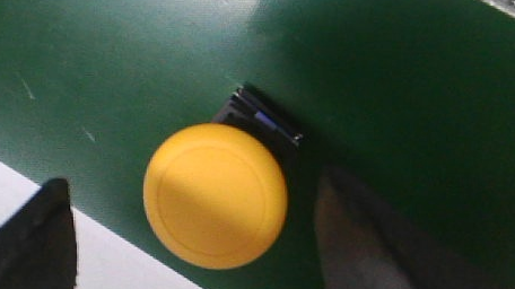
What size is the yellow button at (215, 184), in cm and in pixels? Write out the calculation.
True size ≈ 3.9 cm
Edge pixels: (215, 123), (215, 268)
Apparent size = 268 - 123 = 145 px
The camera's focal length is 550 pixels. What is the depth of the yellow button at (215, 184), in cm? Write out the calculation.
Depth = focal length * true size / apparent size = 550 * 3.9 / 145 = 14.8 cm
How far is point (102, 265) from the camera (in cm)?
31.0
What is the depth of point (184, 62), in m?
0.22
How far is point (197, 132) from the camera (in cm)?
15.4
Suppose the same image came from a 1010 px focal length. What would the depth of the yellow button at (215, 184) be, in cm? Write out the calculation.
Depth = focal length * true size / apparent size = 1010 * 3.9 / 145 = 27.2 cm
